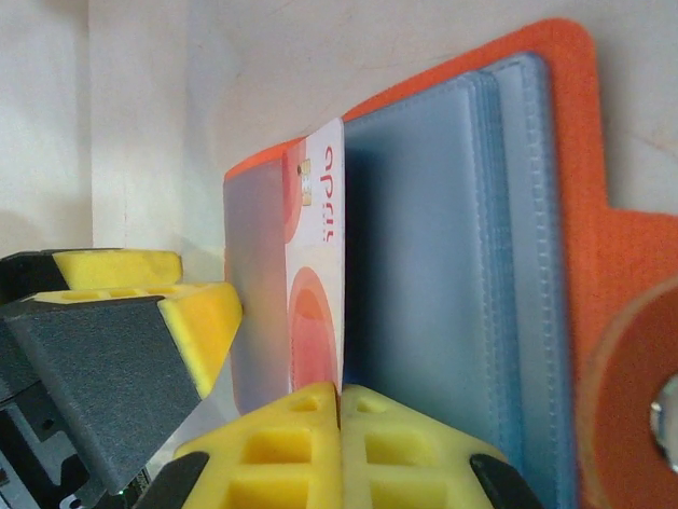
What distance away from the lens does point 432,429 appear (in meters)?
0.07

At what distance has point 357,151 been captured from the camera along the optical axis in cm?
10.1

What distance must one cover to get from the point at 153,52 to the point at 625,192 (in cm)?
29.0

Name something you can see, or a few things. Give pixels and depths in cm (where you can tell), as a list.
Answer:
- frosted sleeve (254, 288): 15.5 cm
- snap button (665, 412)

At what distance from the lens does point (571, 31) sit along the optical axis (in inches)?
2.59

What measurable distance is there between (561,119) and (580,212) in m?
0.01

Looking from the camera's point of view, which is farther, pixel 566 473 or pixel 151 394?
pixel 151 394

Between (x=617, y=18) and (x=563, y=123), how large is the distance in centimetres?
1.6

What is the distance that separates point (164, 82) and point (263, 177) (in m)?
0.16

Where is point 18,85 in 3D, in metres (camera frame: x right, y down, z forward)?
(-0.374, -0.197, 0.487)

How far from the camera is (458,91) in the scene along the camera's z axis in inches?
2.98

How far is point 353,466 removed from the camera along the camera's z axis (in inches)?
2.40

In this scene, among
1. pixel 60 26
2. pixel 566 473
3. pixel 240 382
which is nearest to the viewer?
pixel 566 473

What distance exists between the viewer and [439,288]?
82 mm

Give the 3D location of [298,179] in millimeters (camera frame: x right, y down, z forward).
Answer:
(-11, -19, 109)

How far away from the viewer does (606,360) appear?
0.06m

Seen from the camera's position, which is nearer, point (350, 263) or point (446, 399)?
point (446, 399)

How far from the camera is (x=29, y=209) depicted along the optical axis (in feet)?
1.69
